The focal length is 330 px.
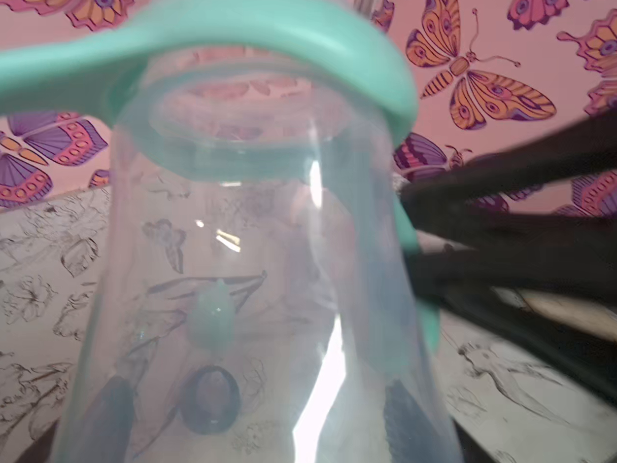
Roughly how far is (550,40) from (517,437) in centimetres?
56.4

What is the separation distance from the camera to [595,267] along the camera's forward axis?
0.248ft

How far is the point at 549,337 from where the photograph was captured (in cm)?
9.6

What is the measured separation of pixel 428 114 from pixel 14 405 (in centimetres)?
83.4

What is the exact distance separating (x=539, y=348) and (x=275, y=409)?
0.234 feet

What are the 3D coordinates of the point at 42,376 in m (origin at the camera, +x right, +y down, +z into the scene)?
(-0.270, 0.138, 0.310)

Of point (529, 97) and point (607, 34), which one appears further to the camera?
point (529, 97)

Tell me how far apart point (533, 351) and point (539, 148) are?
48 mm

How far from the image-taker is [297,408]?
0.064 m

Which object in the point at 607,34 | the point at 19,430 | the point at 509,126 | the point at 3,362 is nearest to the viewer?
the point at 19,430

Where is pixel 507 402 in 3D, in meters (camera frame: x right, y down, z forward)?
(0.234, 0.190, 0.458)

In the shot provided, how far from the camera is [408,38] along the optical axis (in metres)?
0.749

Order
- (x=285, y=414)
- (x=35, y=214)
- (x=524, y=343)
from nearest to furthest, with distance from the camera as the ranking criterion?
(x=285, y=414) → (x=524, y=343) → (x=35, y=214)

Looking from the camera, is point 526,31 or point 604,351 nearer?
point 604,351

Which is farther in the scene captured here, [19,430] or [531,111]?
[531,111]

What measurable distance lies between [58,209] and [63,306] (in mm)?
178

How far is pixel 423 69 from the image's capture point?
0.751m

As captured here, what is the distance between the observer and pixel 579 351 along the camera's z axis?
0.313 feet

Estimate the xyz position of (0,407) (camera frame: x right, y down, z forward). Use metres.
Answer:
(-0.288, 0.155, 0.282)

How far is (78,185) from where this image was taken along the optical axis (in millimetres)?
513

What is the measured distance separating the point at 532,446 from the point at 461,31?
64.2 cm

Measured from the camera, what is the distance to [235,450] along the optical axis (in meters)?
0.067

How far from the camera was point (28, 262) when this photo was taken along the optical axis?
0.387m
